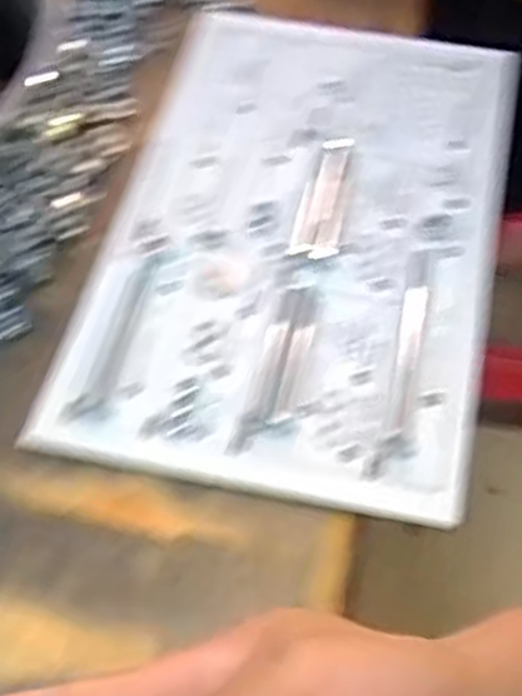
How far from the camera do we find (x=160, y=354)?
56.9 cm

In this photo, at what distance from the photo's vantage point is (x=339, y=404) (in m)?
0.550

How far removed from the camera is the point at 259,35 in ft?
2.442

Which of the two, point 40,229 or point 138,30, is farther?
point 138,30

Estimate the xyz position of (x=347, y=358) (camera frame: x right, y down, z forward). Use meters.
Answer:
(0.052, 0.007, 0.570)

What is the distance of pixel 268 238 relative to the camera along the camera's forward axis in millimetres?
626

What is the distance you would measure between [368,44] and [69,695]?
23.51 inches

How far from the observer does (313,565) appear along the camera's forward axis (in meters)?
0.497

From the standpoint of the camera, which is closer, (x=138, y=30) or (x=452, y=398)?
(x=452, y=398)

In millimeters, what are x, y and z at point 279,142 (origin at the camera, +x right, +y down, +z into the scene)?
(13, -146, 681)

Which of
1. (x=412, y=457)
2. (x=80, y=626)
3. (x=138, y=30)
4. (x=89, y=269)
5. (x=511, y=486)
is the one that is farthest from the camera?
(x=511, y=486)

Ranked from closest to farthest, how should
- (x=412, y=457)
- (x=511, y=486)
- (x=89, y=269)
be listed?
(x=412, y=457) < (x=89, y=269) < (x=511, y=486)

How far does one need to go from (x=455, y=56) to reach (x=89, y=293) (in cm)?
33.7

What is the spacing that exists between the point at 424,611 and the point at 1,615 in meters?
0.853

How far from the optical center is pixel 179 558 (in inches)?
19.56

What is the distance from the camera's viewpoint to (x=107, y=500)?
513 mm

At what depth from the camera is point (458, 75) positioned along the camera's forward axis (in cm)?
71.8

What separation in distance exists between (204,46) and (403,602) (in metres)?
0.785

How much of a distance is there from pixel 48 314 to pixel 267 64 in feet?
0.881

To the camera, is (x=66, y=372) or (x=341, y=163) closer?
(x=66, y=372)

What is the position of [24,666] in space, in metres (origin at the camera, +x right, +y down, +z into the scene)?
(-0.117, 0.158, 0.469)

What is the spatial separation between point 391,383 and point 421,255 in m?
0.102

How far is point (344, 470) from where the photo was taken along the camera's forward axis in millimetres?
521
